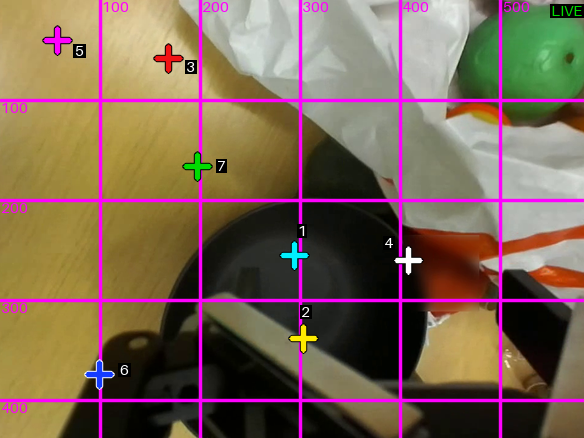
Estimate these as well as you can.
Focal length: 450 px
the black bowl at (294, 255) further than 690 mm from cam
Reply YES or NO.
NO
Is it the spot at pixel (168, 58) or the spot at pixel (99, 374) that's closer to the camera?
The spot at pixel (99, 374)
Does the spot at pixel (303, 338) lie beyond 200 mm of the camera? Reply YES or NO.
YES
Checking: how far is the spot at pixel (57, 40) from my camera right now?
Around 263 mm
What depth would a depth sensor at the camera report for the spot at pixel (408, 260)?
Around 290 mm
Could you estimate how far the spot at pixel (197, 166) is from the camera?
Around 298 mm
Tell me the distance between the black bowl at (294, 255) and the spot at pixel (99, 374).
Around 233 mm
